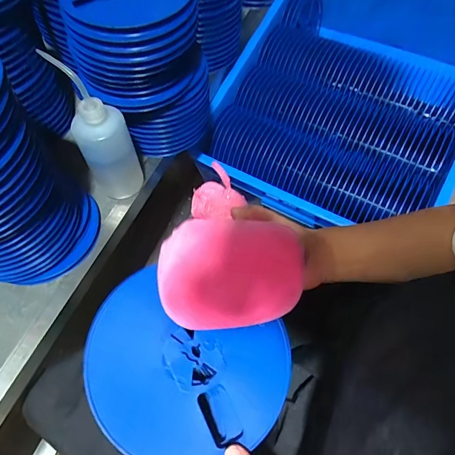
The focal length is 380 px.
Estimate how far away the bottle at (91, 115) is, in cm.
52.4
